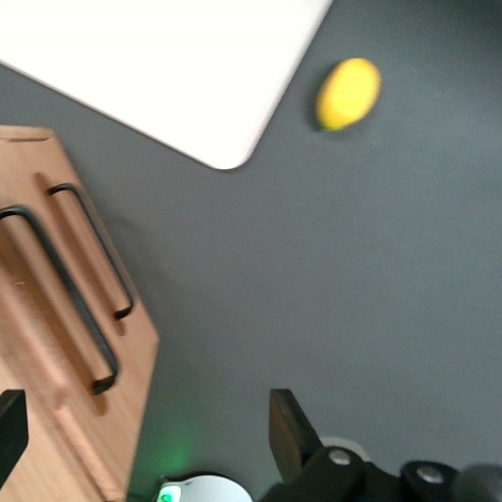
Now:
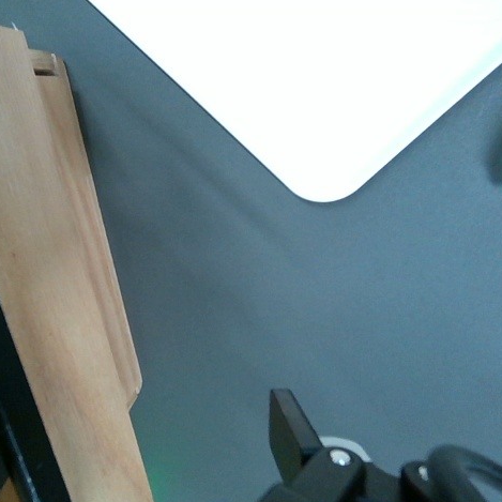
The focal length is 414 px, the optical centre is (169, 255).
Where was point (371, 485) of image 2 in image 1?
on the gripper
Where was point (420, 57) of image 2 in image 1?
[254, 79]
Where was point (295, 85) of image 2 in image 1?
[196, 109]
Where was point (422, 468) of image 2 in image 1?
on the gripper
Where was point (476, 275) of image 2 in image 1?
[328, 185]
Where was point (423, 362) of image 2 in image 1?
[322, 248]
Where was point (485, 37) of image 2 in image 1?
[280, 63]
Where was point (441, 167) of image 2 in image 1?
[287, 131]
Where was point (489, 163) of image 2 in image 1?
[309, 122]
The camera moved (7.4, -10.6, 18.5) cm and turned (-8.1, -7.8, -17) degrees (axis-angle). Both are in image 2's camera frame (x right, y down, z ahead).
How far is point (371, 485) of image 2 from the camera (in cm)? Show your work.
In image 1: it moves with the camera, so can't triangulate
Depth: about 9.2 cm
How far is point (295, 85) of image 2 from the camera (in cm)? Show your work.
In image 1: (196, 109)
Lens distortion: small
Without the rotation = (196, 109) rotated by (8.1, 7.8, 17) degrees = (311, 60)
Disparity in y = 60 - 85 = -25 px
Pixels from centre = 60 - 255 = -195 px
Depth = (focal length * move down - pixels from centre * move ahead) / disparity = (414 * (-10.6) - (-195) * 18.5) / (-25) = (-4388.4 - (-3607.5)) / (-25) = -780.9 / (-25) = 31.2 cm
